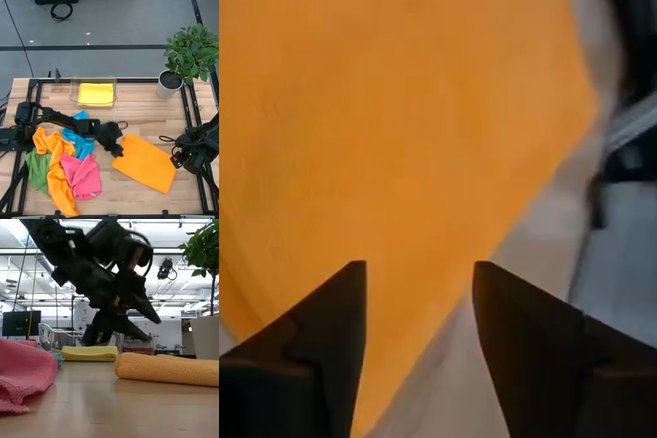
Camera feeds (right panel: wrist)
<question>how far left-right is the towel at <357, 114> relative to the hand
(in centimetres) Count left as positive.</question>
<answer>+2.2</answer>
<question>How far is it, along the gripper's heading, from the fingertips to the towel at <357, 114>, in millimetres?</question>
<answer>68</answer>
